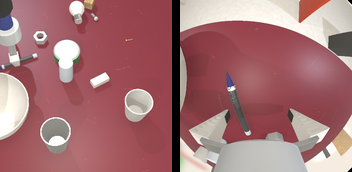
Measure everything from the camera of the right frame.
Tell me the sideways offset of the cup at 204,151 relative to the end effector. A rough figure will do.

Left: 27 centimetres.

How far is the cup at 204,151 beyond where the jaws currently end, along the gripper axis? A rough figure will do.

1 centimetre.

